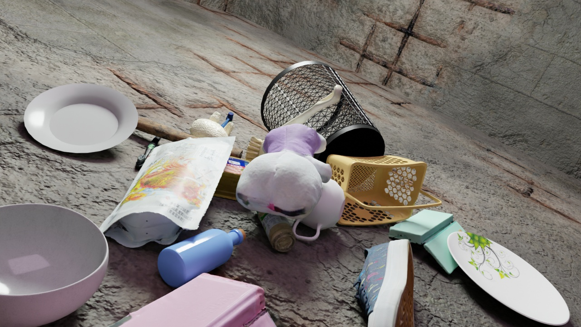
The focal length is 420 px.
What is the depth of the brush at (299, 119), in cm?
77.4
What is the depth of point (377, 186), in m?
0.721
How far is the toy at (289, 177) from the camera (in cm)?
66.5
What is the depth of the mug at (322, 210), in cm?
70.0
